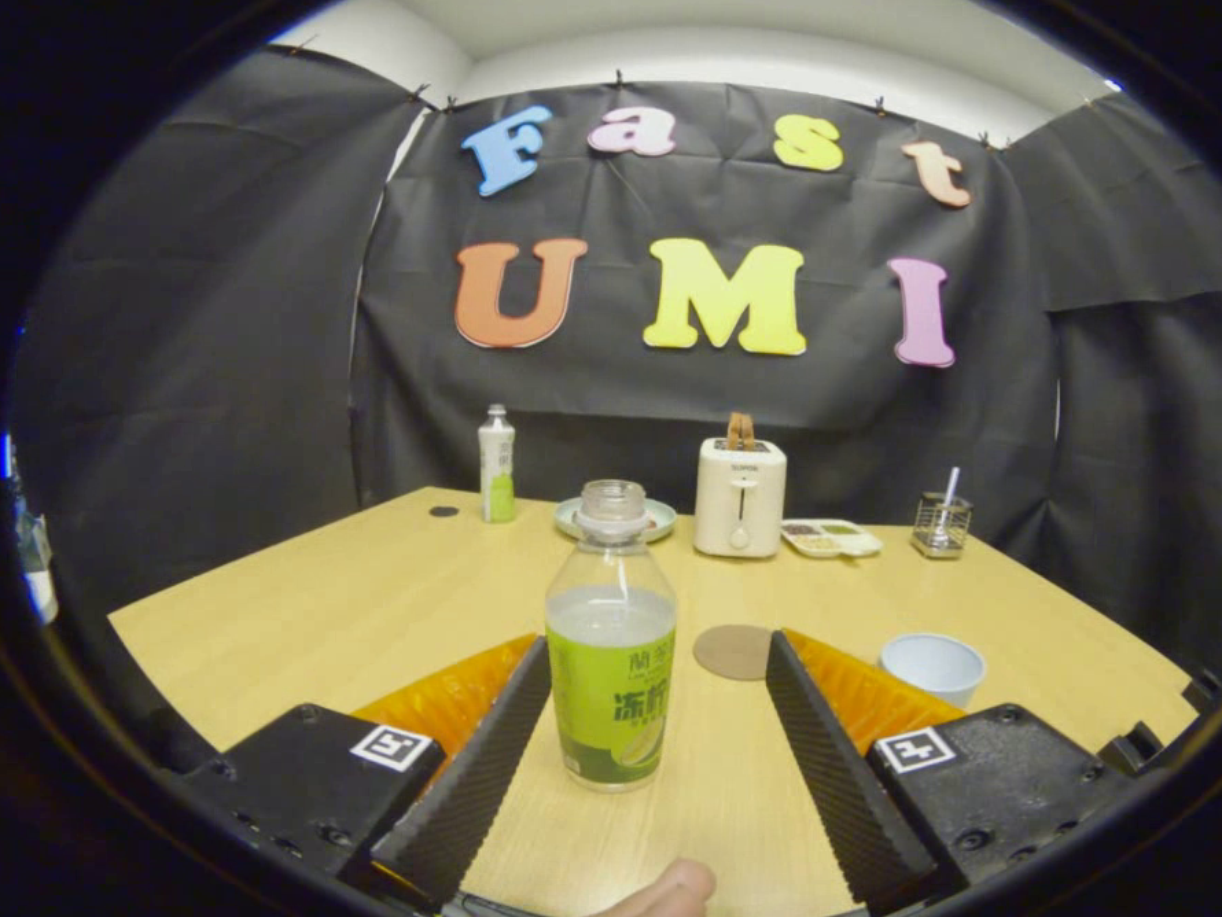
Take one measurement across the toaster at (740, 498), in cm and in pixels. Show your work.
True size ~ 11.7 cm
Opposite edges: (697, 495), (783, 501)
Apparent size = sqrt((783 - 697)**2 + (501 - 495)**2) = 86 px
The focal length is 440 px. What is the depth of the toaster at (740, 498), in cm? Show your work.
Depth = focal length * true size / apparent size = 440 * 11.7 / 86 = 59.9 cm
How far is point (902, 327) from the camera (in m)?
0.82
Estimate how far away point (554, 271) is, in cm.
85.1
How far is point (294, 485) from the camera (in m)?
0.70
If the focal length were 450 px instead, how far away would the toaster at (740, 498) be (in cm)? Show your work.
Depth = focal length * true size / apparent size = 450 * 11.7 / 86 = 61.2 cm
